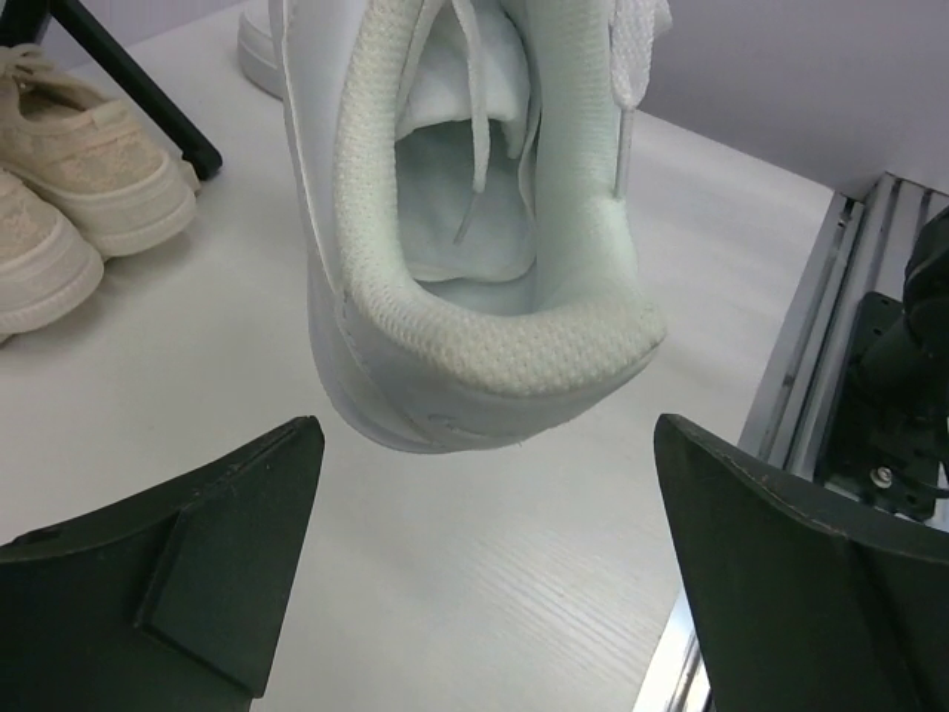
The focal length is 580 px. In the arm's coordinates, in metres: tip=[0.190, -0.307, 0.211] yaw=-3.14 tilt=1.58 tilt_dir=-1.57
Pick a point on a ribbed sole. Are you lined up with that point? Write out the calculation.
Ribbed sole: pixel (54, 278)
Going straight down, the gripper lands at: (455, 638)
Gap right in the image: about -0.245 m
Gap up in the image: about 0.167 m
Image right, in the arm's axes = (cos(yaw), sin(yaw)) = (cos(-3.14), sin(-3.14)) = (-1.000, -0.002)
Image up, in the arm's axes = (-sin(yaw), cos(yaw)) = (0.002, -1.000)
Move = gap right * image right + gap up * image up = -0.245 * (-1.000, -0.002) + 0.167 * (0.002, -1.000) = (0.245, -0.167) m
Target = tip + move = (0.190, -0.307) + (0.245, -0.167) = (0.435, -0.474) m
Length of the move = sqrt(0.245^2 + (-0.167)^2) = 0.297 m
Lined up (within 0.02 m)? 0.297 >= 0.02, so no
